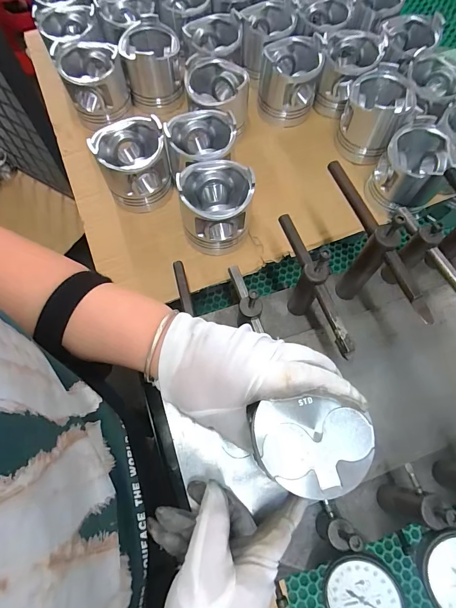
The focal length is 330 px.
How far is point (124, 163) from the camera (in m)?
0.377
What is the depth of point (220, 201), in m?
0.355
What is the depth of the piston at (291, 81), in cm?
49.3
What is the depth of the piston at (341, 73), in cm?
50.0
